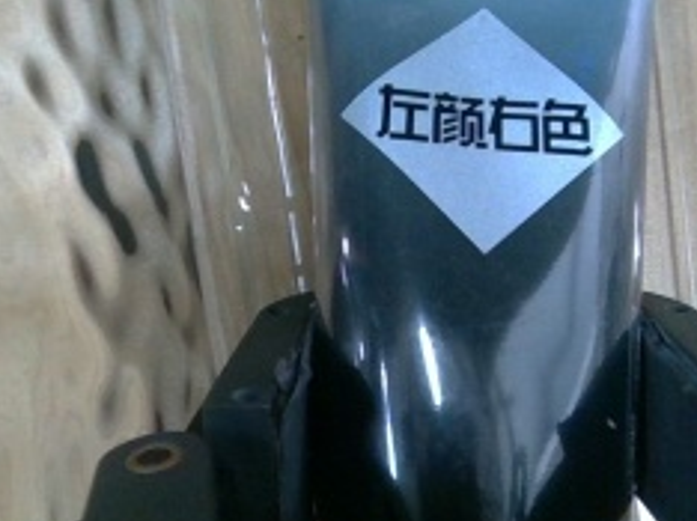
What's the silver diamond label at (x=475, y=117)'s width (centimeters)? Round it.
~2 centimeters
